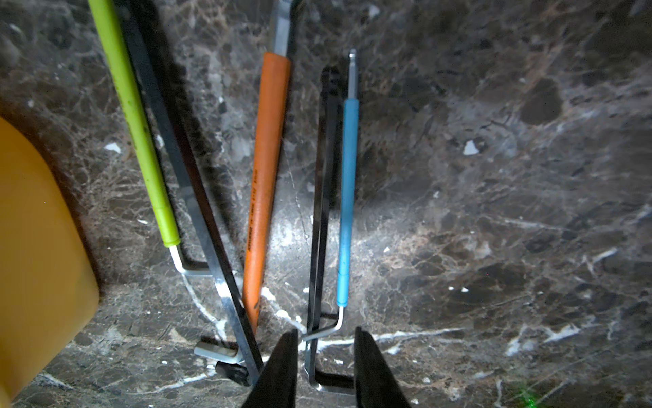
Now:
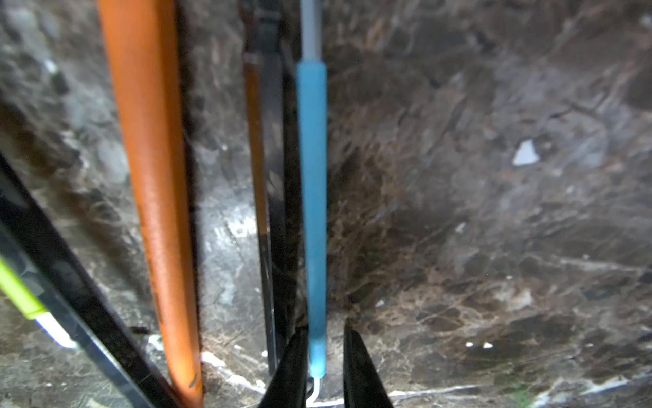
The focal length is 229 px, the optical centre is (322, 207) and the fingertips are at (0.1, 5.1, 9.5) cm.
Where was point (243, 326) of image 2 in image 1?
[293, 265]
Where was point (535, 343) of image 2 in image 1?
[499, 289]
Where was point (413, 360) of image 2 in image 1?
[410, 301]
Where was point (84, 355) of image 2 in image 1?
[182, 286]
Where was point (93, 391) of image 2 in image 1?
[177, 320]
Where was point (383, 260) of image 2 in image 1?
[388, 216]
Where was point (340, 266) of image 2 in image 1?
[361, 220]
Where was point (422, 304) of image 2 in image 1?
[415, 251]
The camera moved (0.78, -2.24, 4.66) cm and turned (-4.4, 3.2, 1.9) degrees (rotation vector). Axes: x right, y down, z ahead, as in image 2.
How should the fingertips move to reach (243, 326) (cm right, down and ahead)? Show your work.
Same point in image 1: (293, 265)
Lens distortion: small
With the camera's turn undone = (293, 265) rotated by (4.4, -3.2, -1.9) degrees = (282, 248)
Disparity in y = 248 - 326 = -78 px
Pixels from centre = 248 - 207 = 41 px
Depth = (focal length * move down - pixels from centre * move ahead) / disparity = (229 * (-2.24) - 41 * 4.66) / (-78) = (-512.96 - 191.06) / (-78) = -704.02 / (-78) = 9.0 cm
Right of the camera: about -3.1 cm
Down from the camera: about 4.4 cm
From the fingertips = (right, down, depth) - fingertips = (-3.1, 4.4, 9.0) - (0.1, 5.1, 9.5) = (-3.2, -0.7, -0.5) cm
Between the fingers? maybe
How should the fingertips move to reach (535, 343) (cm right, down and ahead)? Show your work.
Same point in image 1: (499, 289)
Lens distortion: small
With the camera's turn undone = (499, 289) rotated by (4.4, -3.2, -1.9) degrees = (478, 262)
Disparity in y = 262 - 343 = -81 px
Pixels from centre = 262 - 207 = 55 px
Depth = (focal length * move down - pixels from centre * move ahead) / disparity = (229 * (-2.24) - 55 * 4.66) / (-81) = (-512.96 - 256.3) / (-81) = -769.26 / (-81) = 9.5 cm
Right of the camera: about 8.9 cm
Down from the camera: about 5.3 cm
From the fingertips = (right, down, depth) - fingertips = (8.9, 5.3, 9.5) - (0.1, 5.1, 9.5) = (8.8, 0.2, 0.0) cm
Between the fingers? no
